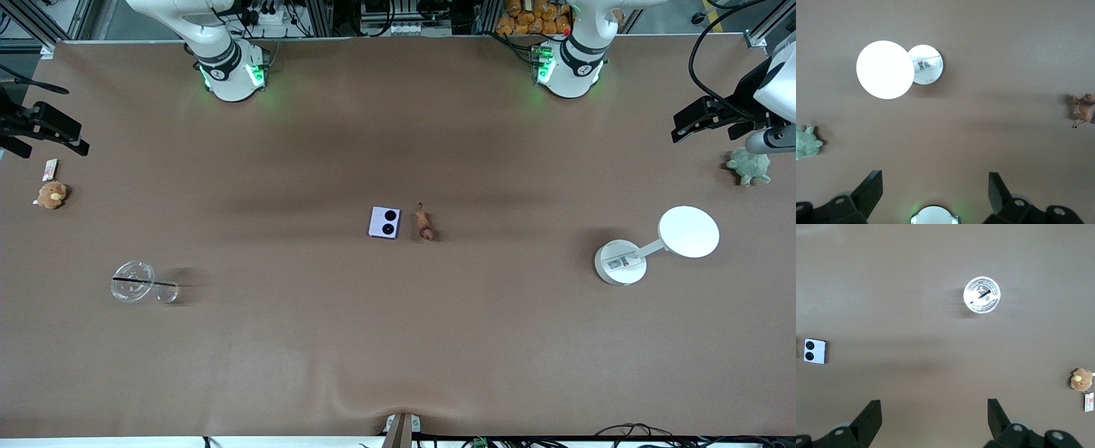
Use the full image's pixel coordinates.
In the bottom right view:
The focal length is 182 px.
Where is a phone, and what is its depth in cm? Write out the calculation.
Position in the image: (816, 351)
Opposite edges: (814, 363), (816, 339)
Size in pixels = sqrt((816 - 814)**2 + (363 - 339)**2) = 24 px
Physical size ~ 9.0 cm
Depth = focal length * physical size / size in pixels = 182 * 9.0 / 24 = 68.2 cm
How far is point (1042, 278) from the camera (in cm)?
60.4
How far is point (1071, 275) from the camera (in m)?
0.598
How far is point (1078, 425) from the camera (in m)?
0.664
